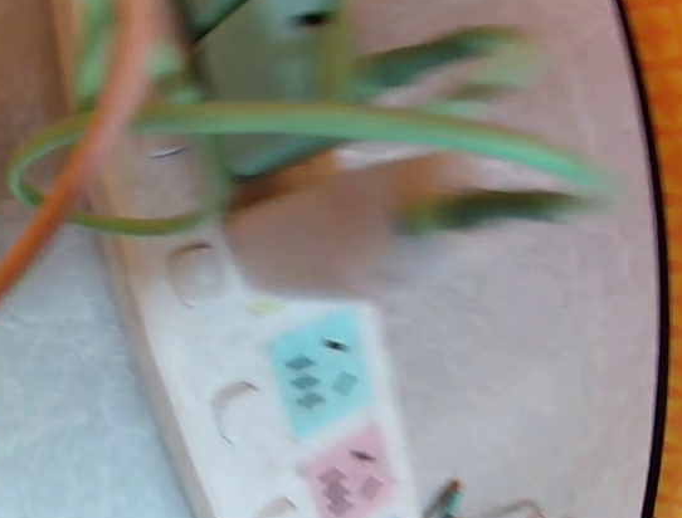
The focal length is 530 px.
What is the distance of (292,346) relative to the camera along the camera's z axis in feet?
0.533

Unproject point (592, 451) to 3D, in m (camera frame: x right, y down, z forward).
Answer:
(0.206, 0.151, 0.372)

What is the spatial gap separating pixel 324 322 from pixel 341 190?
62mm

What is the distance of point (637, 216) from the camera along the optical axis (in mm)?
430

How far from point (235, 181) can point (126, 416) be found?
85 millimetres

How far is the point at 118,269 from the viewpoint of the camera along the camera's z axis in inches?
5.28

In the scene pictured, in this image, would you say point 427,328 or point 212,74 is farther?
point 427,328

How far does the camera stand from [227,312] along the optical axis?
5.91 inches

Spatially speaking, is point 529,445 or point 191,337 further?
point 529,445

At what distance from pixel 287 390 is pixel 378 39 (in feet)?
0.527

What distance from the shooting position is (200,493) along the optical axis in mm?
150

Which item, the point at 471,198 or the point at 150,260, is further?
the point at 150,260

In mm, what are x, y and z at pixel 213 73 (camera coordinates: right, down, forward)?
(-33, -49, 130)

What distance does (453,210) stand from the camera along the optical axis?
104 mm

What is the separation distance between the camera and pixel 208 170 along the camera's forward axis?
145 millimetres

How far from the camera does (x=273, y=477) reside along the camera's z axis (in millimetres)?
158

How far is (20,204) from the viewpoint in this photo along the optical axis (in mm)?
138

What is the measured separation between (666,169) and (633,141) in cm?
11.5

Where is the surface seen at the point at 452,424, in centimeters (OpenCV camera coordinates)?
(5.8, 8.3, 25.8)

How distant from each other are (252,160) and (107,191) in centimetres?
3.9

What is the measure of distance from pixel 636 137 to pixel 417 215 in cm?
44.1

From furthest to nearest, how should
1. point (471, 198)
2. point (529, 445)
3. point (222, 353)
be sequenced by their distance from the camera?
point (529, 445) → point (222, 353) → point (471, 198)

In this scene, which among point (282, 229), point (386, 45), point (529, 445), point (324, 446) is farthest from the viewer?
point (529, 445)
